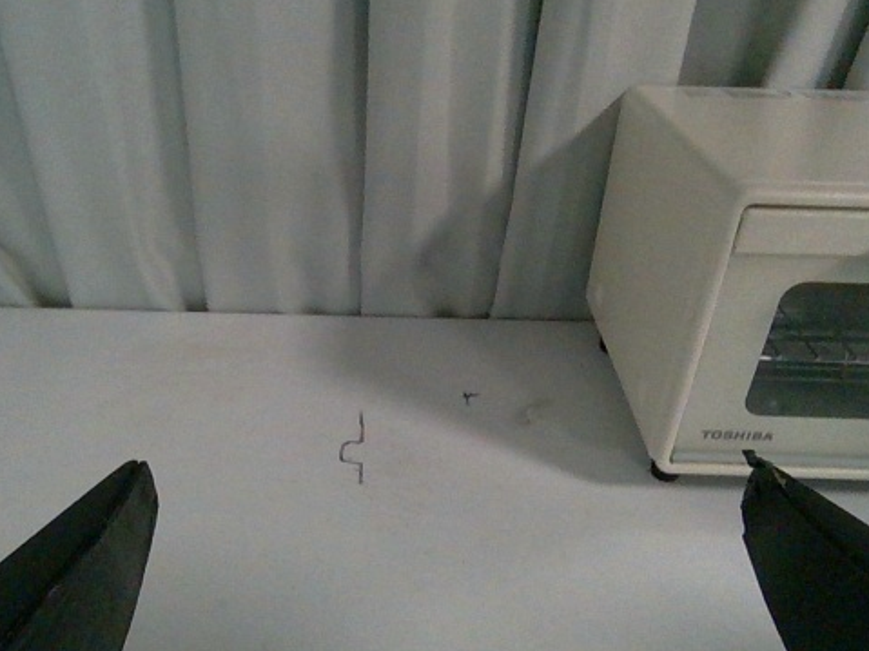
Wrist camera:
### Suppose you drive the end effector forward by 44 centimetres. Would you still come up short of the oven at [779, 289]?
No

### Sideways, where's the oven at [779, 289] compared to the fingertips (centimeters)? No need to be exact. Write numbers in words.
Right twenty centimetres

